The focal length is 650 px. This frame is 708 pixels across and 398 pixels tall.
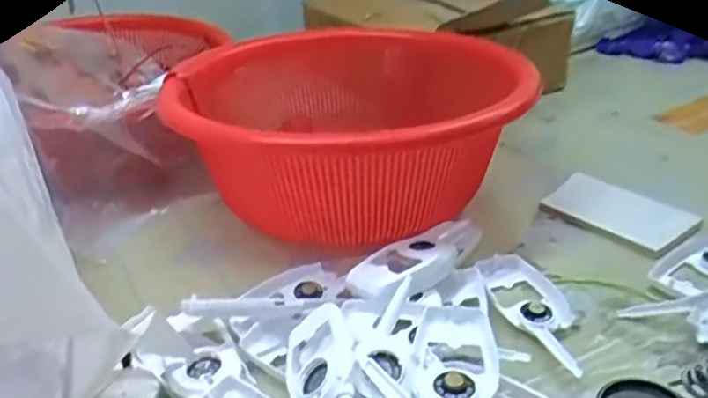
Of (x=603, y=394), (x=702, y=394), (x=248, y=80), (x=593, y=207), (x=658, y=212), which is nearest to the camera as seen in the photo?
(x=702, y=394)

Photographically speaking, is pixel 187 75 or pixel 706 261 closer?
pixel 706 261

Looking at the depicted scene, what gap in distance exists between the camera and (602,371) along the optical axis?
1.725ft

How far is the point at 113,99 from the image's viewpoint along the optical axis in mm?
780

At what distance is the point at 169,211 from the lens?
820 mm

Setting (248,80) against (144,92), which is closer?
(144,92)

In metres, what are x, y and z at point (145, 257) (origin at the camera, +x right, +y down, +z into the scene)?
(-0.227, 0.064, 0.705)

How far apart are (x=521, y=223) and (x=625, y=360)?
457 millimetres

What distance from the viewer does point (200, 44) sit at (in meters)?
0.977

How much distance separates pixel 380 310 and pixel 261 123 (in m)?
0.528

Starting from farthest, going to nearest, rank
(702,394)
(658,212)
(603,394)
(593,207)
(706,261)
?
(593,207), (658,212), (706,261), (603,394), (702,394)

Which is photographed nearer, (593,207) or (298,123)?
(593,207)

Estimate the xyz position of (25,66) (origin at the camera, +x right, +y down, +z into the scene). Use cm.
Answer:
(-41.9, -16.9, 82.3)

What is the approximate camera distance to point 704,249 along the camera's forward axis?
64.9 centimetres

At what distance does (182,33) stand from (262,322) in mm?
556

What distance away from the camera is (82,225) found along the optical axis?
76.9 centimetres

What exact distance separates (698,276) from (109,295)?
1.935ft

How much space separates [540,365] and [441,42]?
492 mm

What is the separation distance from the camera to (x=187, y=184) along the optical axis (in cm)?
83.3

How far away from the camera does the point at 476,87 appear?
2.849 ft

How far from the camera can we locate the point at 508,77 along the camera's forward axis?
2.601ft

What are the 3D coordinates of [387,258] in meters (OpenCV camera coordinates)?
(0.032, 0.058, 0.634)

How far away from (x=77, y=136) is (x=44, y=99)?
5.7cm
